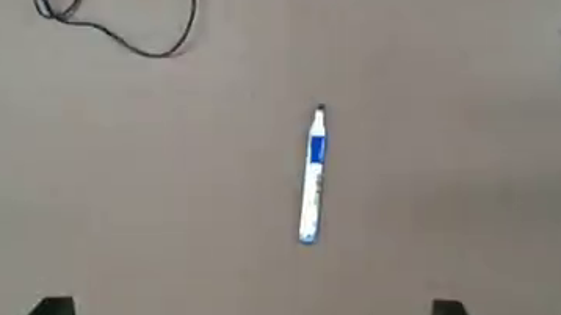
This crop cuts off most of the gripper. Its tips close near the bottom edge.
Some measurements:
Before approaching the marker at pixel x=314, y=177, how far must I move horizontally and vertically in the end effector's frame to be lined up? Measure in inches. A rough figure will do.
Right: 1 in and down: 3 in.

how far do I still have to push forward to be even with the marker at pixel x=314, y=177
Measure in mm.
429 mm.

